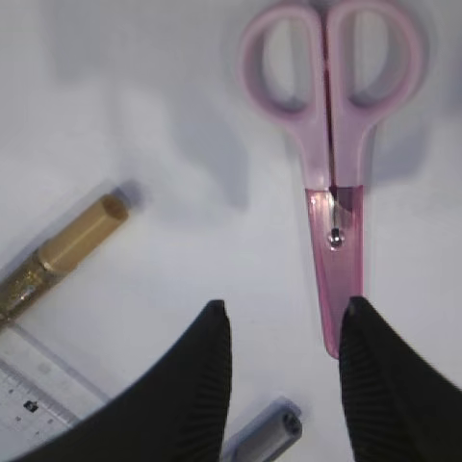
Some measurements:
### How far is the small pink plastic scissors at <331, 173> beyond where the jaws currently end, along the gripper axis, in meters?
0.042 m

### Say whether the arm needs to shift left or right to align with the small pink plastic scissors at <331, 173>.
Right

